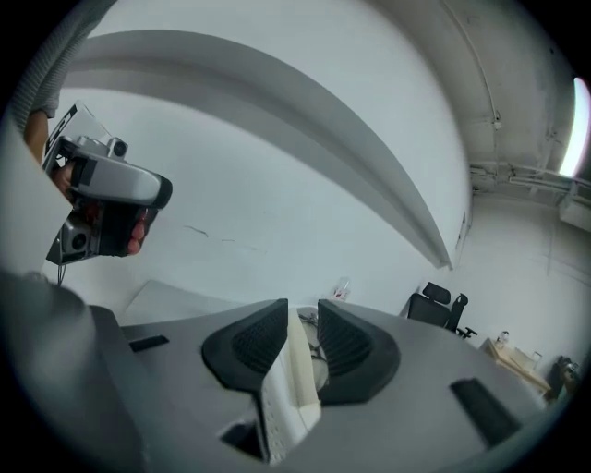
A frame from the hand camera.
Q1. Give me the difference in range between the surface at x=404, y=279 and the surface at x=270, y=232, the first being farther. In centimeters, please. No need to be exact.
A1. approximately 58 centimetres

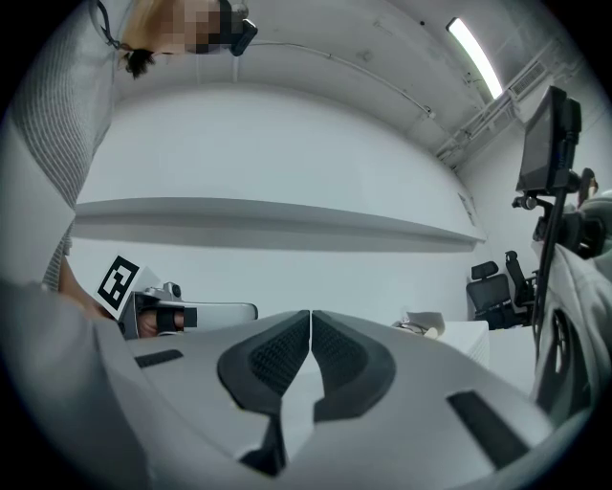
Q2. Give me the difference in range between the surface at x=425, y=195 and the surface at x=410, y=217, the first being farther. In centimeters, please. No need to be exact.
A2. approximately 21 centimetres

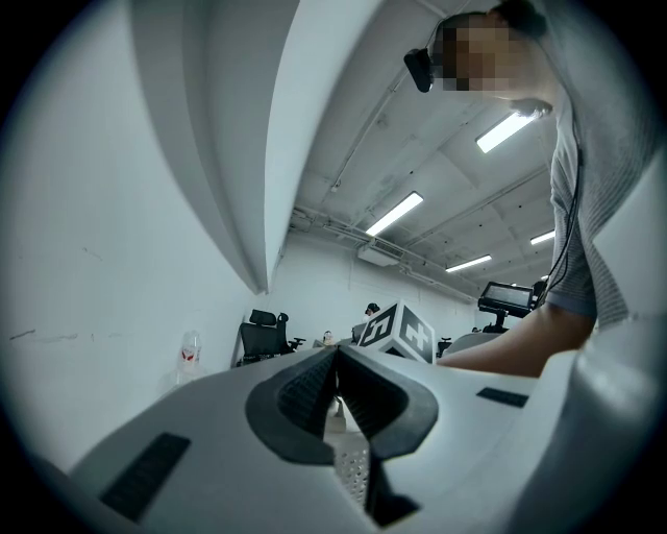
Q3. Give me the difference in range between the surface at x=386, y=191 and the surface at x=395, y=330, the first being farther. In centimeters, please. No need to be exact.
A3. approximately 239 centimetres

